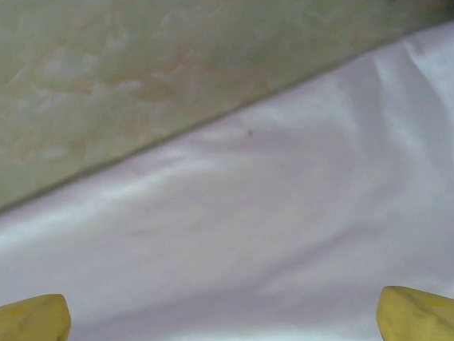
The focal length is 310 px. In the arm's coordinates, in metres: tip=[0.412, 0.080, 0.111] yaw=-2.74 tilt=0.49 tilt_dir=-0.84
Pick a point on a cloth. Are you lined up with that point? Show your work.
Cloth: at (240, 247)
Spot straight below the gripper: (249, 248)
Error right in the picture ≈ -0.006 m
Error up in the picture ≈ 0.001 m
Picture right, in the arm's axes = (cos(yaw), sin(yaw)) = (cos(-2.74), sin(-2.74)) = (-0.920, -0.391)
Picture up, in the arm's axes = (-sin(yaw), cos(yaw)) = (0.391, -0.920)
Move = error right * picture right + error up * picture up = -0.006 * (-0.920, -0.391) + 0.001 * (0.391, -0.920) = (0.006, 0.001) m
Goal = tip + move = (0.412, 0.080) + (0.006, 0.001) = (0.418, 0.081) m
Length of the move = sqrt(0.006^2 + 0.001^2) = 0.006 m
Lined up (within 0.02 m)? 0.006 < 0.02, so yes
